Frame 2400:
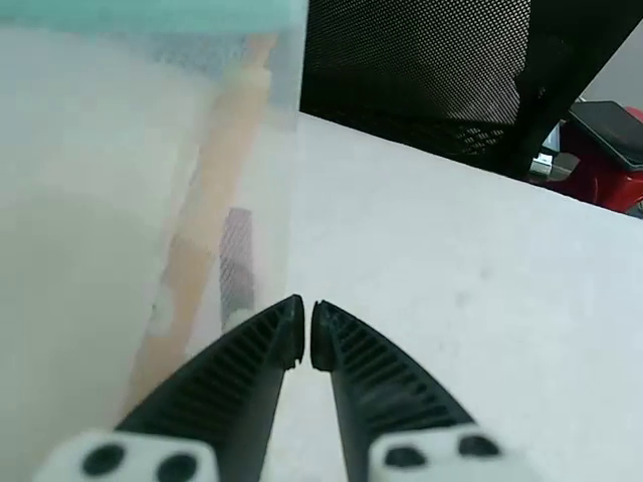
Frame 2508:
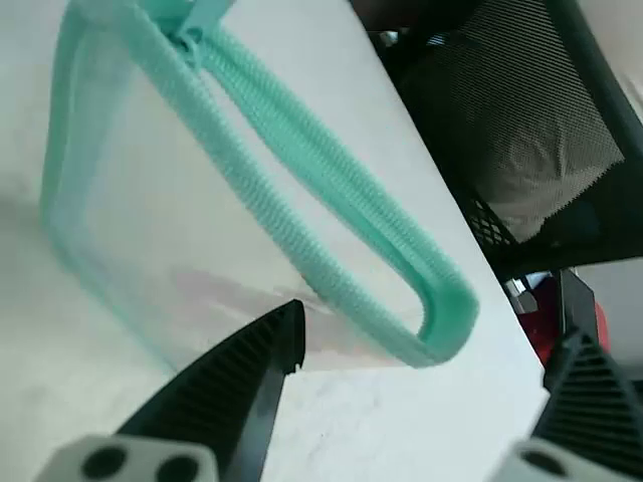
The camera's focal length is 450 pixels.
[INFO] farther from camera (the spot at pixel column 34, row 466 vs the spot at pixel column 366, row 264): The spot at pixel column 366, row 264.
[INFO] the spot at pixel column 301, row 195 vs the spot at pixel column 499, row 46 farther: The spot at pixel column 499, row 46.
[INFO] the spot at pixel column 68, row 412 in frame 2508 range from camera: 23.8 cm.
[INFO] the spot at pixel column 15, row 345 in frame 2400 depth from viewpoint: 23.9 cm.
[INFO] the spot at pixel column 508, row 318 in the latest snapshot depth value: 54.1 cm.
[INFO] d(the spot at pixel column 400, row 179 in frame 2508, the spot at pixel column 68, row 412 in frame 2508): 36.7 cm.
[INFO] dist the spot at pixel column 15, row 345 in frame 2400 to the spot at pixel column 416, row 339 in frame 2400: 22.5 cm.
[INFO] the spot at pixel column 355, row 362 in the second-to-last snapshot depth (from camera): 10.7 cm.
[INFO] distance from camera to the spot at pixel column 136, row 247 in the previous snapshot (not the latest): 27.9 cm.
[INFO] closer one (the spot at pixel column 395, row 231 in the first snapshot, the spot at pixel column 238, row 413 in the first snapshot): The spot at pixel column 238, row 413 in the first snapshot.
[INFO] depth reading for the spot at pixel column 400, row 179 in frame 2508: 49.3 cm.
